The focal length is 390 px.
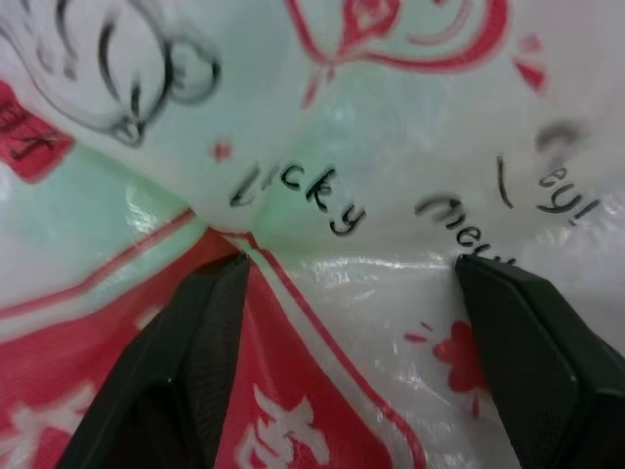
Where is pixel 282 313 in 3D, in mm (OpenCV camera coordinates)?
(-8, 21, 104)

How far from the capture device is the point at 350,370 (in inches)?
4.10

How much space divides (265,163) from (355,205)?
0.079 feet

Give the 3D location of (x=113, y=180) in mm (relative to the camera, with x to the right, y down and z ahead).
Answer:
(-48, -14, 93)

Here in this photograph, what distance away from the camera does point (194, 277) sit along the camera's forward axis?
0.263ft

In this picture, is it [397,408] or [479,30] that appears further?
[397,408]

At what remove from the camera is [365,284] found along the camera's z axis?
0.332 ft

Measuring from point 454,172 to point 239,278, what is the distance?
6.0 cm

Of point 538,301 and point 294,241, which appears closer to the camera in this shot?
point 538,301

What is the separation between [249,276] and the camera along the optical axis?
101 mm

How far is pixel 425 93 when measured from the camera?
8.5 centimetres

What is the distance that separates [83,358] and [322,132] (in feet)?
0.269

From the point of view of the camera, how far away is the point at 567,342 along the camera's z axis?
0.065m

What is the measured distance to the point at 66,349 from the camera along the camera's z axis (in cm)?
9.8

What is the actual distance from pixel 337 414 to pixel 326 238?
0.048 meters

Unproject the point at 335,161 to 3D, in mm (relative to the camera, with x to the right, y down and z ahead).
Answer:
(5, -18, 92)

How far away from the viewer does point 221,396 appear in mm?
78

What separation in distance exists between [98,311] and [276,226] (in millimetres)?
50

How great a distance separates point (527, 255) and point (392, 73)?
0.059 meters

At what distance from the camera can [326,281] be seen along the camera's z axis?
0.334 feet

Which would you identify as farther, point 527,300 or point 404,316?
point 404,316
